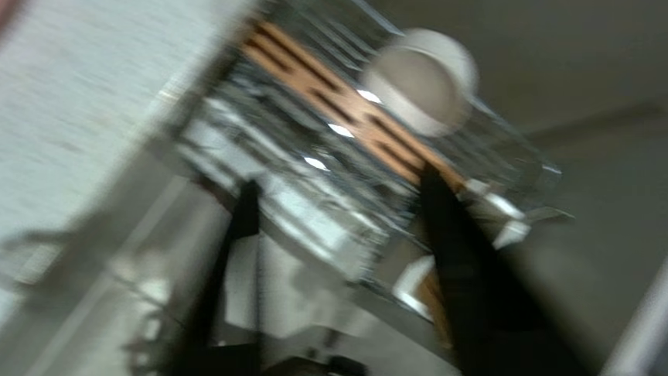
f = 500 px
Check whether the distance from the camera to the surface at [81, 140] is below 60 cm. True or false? true
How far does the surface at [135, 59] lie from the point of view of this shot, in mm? 270 mm
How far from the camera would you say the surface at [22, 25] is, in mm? 262 mm
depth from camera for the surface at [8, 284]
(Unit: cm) 25 cm
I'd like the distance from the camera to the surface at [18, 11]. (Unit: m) 0.26 m
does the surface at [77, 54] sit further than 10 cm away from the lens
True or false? true
